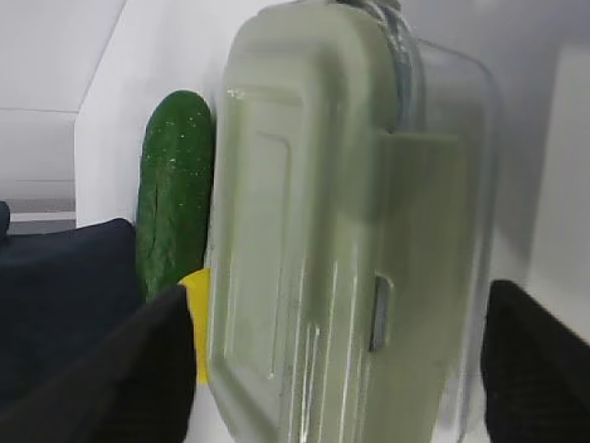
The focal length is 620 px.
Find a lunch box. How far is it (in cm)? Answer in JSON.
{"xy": [337, 230], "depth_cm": 14.6}
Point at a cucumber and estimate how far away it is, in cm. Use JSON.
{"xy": [175, 199], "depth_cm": 38.6}
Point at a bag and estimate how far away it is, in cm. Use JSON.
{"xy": [24, 319], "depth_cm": 44.1}
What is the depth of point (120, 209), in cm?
68.2
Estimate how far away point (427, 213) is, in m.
0.145
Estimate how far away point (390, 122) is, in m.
0.138
